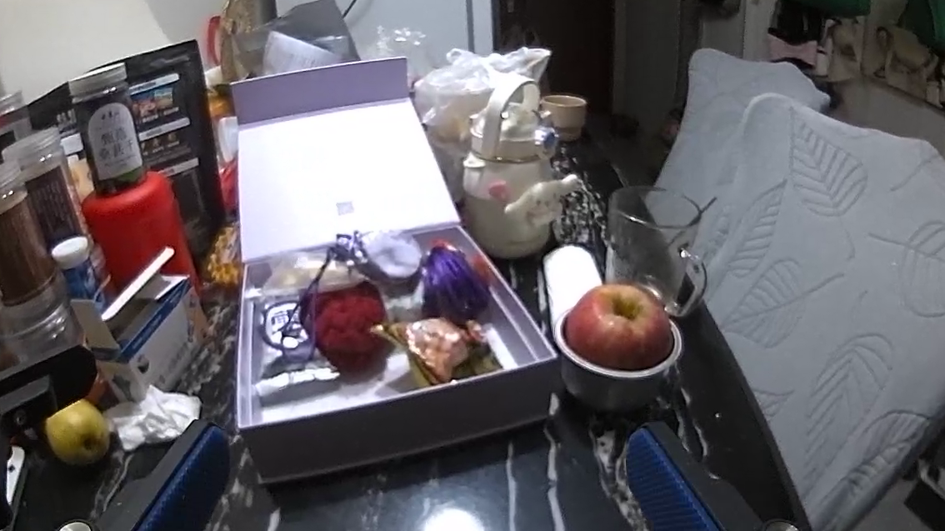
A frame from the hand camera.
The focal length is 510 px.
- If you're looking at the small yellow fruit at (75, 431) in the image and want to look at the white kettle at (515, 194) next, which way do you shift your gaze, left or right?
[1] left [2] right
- 2
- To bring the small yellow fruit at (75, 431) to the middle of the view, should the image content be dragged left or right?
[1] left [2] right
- 2
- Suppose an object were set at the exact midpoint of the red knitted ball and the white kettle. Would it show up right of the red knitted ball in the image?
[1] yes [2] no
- 1
